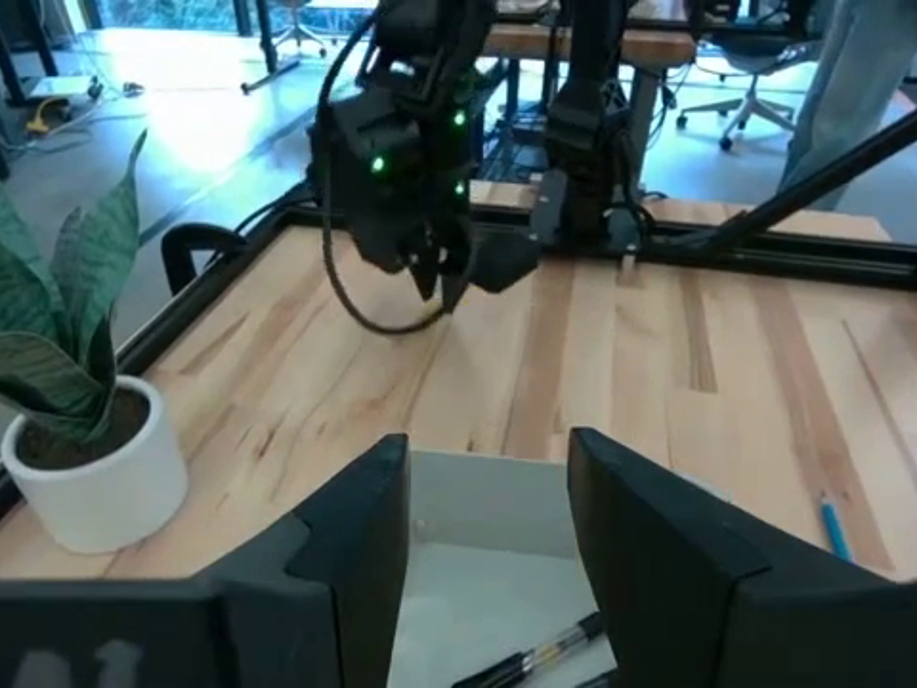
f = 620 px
Is the tool tip left of the pen near (835,528)? Write 1 for yes and 0 for no. -> 1
Compute the distance along the gripper's forward axis from the finger tips to the pen near (835,528). Report lengths in cm. Tell me briefly. -> Roughly 24.8 centimeters.
